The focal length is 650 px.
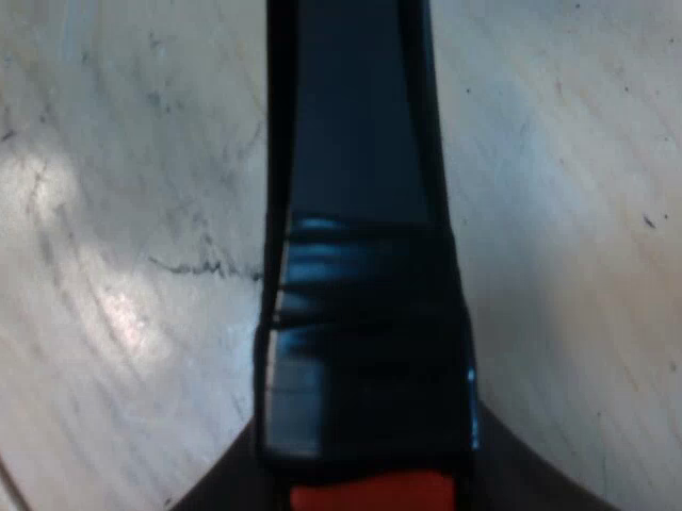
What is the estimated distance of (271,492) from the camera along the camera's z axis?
0.08 metres

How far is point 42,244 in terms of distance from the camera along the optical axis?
0.18 m

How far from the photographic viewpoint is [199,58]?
182 mm

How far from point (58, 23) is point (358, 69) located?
142mm

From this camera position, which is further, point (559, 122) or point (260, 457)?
point (559, 122)

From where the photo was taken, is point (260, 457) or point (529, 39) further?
point (529, 39)

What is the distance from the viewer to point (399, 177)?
0.251 ft

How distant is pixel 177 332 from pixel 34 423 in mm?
43

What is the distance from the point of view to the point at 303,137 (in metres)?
0.08

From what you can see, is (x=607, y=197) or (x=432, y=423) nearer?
(x=432, y=423)

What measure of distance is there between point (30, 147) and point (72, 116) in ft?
0.05

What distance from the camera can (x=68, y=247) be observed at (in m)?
0.18

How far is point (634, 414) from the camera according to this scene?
170 millimetres

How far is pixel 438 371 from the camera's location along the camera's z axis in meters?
0.07

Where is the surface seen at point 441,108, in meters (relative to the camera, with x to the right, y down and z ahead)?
(0.025, -0.044, 0.181)

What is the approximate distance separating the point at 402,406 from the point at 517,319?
4.17 inches

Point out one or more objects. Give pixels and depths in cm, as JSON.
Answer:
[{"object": "handle", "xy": [362, 266], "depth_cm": 7.5}]

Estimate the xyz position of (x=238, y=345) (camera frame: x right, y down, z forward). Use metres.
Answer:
(-0.030, 0.021, 0.173)
